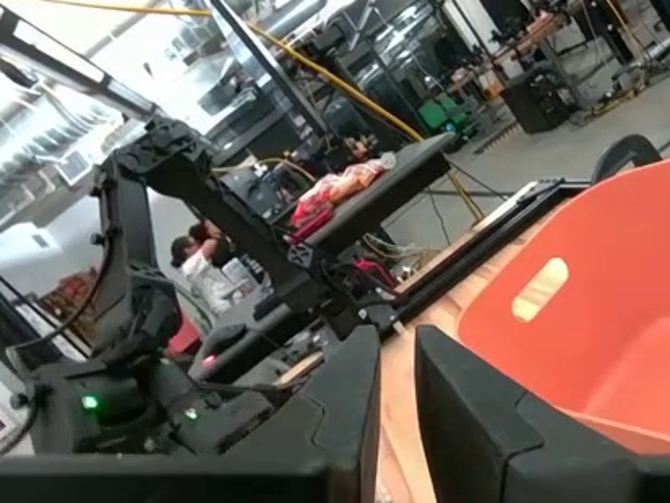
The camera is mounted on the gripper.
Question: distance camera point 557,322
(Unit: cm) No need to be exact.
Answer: 39

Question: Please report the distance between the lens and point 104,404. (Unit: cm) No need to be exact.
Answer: 41

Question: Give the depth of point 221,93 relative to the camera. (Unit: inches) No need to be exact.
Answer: 186

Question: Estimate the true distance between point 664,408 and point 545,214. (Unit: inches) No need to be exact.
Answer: 19

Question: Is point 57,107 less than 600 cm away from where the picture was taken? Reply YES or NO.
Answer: YES

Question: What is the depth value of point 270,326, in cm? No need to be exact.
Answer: 91

